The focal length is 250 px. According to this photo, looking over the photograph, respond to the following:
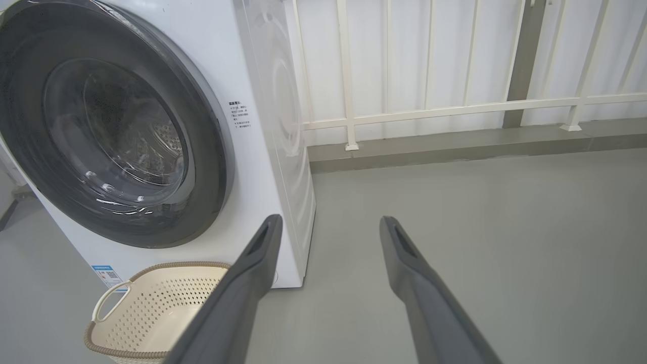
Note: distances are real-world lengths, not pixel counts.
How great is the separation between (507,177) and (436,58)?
594mm

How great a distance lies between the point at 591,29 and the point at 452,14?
1.913 feet

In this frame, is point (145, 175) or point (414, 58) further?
point (414, 58)

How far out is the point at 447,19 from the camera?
3.385 feet

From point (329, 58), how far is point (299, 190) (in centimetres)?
71.8

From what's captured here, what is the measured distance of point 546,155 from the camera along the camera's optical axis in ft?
3.630

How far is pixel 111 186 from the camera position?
1.733 ft

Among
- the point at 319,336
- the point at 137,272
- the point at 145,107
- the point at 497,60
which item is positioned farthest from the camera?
the point at 497,60

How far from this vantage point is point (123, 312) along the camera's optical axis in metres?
0.528

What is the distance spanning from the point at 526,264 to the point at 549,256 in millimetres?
72

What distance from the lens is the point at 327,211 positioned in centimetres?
93.7

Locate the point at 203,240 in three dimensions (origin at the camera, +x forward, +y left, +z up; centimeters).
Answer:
(55.7, 27.0, -13.4)

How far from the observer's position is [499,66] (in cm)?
109.5

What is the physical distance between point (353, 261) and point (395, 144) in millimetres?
770

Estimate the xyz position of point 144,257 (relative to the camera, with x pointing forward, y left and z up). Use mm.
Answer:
(592, 436, -184)

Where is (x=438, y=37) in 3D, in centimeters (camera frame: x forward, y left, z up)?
(106.3, -50.2, 62.6)

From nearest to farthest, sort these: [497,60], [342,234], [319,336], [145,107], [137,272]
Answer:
[145,107] → [319,336] → [137,272] → [342,234] → [497,60]

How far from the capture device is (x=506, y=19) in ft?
3.320

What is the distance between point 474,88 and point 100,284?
5.380 feet

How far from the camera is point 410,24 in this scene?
1046 mm

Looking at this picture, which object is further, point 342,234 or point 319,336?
point 342,234

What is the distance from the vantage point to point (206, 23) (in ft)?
1.181

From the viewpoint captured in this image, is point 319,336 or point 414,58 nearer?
point 319,336
